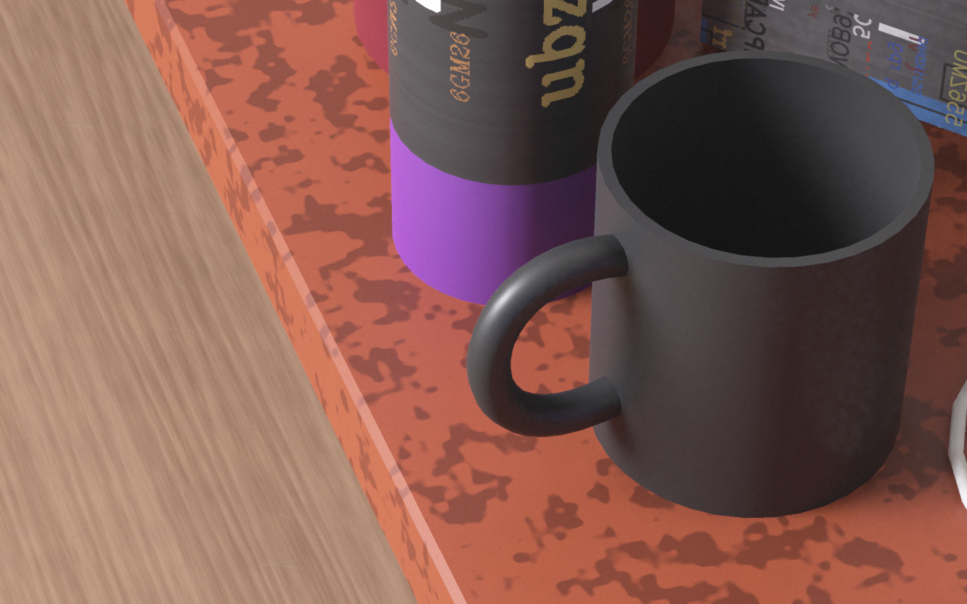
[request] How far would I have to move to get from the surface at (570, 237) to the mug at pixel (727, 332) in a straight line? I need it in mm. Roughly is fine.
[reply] My estimate is 89 mm.
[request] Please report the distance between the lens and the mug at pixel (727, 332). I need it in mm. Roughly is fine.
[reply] Estimated at 675 mm.
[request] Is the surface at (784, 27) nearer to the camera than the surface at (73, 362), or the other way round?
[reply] The surface at (784, 27) is in front.
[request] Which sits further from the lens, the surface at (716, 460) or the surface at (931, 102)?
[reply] That would be the surface at (931, 102).
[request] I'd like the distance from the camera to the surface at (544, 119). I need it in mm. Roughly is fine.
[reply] Somewhere near 726 mm.
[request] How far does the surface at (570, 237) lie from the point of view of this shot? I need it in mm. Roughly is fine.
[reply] Estimated at 755 mm.
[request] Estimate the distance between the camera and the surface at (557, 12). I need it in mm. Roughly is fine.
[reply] 705 mm.
